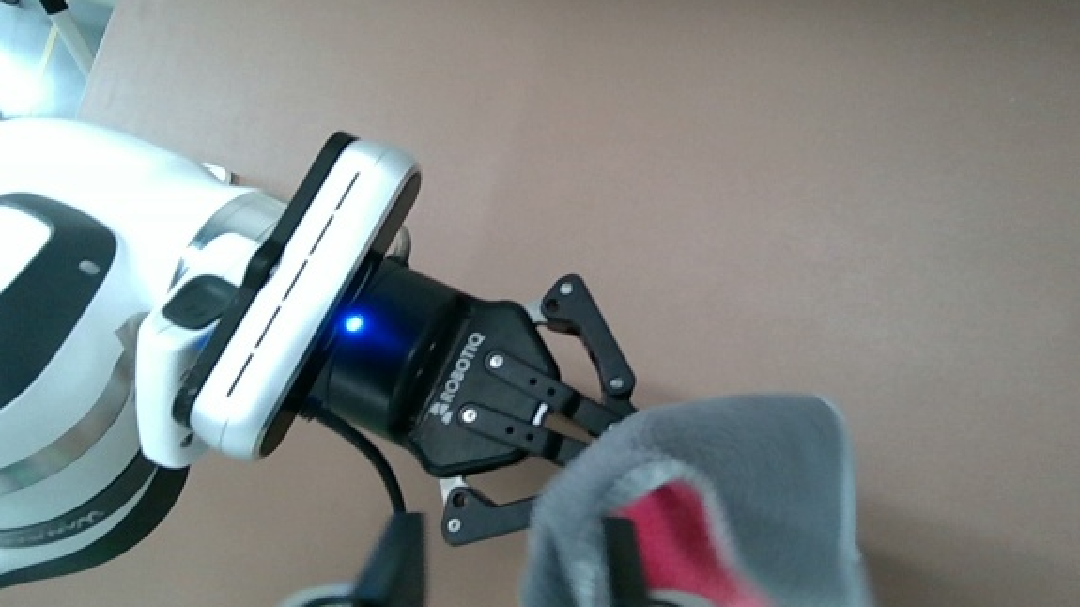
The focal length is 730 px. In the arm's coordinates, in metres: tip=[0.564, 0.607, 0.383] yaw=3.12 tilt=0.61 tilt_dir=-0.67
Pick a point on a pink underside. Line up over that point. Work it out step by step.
Pink underside: pixel (680, 557)
Where the gripper would land: (569, 545)
Offset right in the picture ≈ 0.020 m
Offset up in the picture ≈ -0.005 m
Picture right, in the arm's axes = (cos(yaw), sin(yaw)) = (cos(3.12), sin(3.12)) = (-1.000, 0.022)
Picture up, in the arm's axes = (-sin(yaw), cos(yaw)) = (-0.022, -1.000)
Move = offset right × picture right + offset up × picture up = 0.020 × (-1.000, 0.022) + (-0.005) × (-0.022, -1.000) = (-0.020, 0.005) m
New position = tip + move = (0.564, 0.607) + (-0.020, 0.005) = (0.544, 0.612) m
Length of the move = √((-0.020)² + 0.005²) = 0.021 m
Lined up before the move (within 0.02 m)? 0.021 ≥ 0.02, so no
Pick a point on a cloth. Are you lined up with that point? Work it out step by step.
Cloth: pixel (735, 485)
Where the gripper would land: (569, 545)
Offset right in the picture ≈ 0.034 m
Offset up in the picture ≈ 0.014 m
Picture right, in the arm's axes = (cos(yaw), sin(yaw)) = (cos(3.12), sin(3.12)) = (-1.000, 0.022)
Picture up, in the arm's axes = (-sin(yaw), cos(yaw)) = (-0.022, -1.000)
Move = offset right × picture right + offset up × picture up = 0.034 × (-1.000, 0.022) + 0.014 × (-0.022, -1.000) = (-0.034, -0.013) m
New position = tip + move = (0.564, 0.607) + (-0.034, -0.013) = (0.530, 0.594) m
Length of the move = √((-0.034)² + (-0.013)²) = 0.036 m
Lined up (within 0.02 m)? 0.036 ≥ 0.02, so no
